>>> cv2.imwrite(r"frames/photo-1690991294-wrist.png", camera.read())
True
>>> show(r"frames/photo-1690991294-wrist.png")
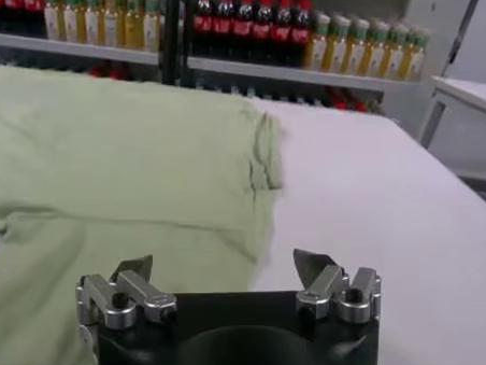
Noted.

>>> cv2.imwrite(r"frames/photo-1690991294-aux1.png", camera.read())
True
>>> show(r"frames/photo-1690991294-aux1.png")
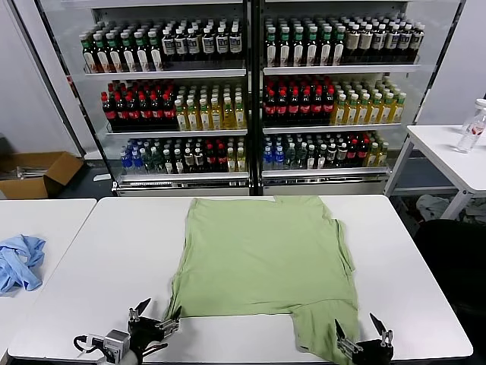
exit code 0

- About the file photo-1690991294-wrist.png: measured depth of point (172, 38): 1188 millimetres
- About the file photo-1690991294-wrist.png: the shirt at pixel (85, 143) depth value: 413 millimetres
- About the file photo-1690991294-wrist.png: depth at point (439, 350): 238 millimetres
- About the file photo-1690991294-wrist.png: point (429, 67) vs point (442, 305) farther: point (429, 67)
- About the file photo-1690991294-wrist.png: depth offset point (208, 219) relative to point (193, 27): -957 millimetres
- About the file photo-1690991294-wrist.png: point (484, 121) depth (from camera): 1012 millimetres
